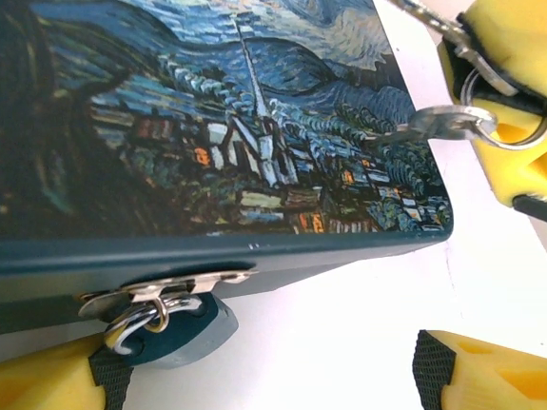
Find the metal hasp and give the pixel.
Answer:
(164, 289)

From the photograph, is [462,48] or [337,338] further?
[337,338]

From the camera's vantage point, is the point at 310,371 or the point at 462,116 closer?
the point at 462,116

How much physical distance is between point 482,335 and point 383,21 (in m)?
0.315

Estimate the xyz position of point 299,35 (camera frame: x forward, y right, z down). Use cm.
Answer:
(8.7, 0.6, -3.9)

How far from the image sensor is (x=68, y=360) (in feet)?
0.241

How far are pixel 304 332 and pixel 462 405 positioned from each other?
0.087m

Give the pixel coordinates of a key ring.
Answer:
[506,126]

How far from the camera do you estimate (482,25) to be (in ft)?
0.204

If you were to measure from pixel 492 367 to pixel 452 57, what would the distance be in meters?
0.058

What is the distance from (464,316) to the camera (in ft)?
0.861

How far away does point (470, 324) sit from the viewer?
26.3cm

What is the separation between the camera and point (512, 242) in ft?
1.322

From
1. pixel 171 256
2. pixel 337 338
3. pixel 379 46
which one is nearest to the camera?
pixel 171 256

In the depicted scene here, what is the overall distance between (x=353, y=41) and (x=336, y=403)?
0.446ft

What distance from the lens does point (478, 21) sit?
0.206 feet

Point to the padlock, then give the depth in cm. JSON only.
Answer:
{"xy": [192, 333], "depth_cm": 8.0}

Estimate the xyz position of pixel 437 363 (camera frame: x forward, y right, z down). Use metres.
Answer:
(0.083, 0.036, 0.035)

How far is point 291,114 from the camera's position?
73 mm

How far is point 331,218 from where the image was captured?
70 millimetres
